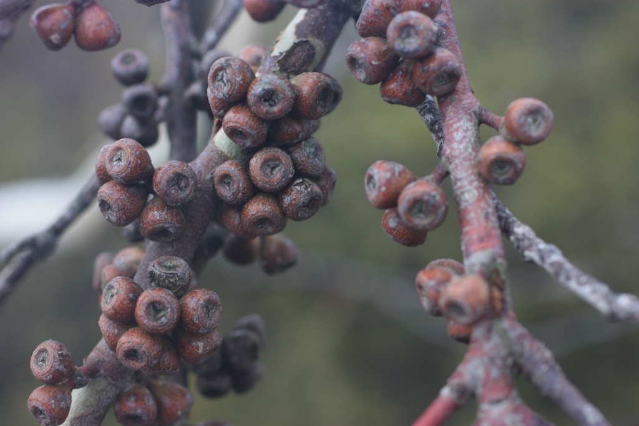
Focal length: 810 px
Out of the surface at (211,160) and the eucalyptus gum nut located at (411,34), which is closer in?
The eucalyptus gum nut located at (411,34) is the nearer one.

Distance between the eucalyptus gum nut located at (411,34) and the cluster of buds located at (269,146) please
It's about 1.3 inches.

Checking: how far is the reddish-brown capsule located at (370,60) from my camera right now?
5.2 inches or so.

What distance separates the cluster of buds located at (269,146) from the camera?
Around 5.5 inches.

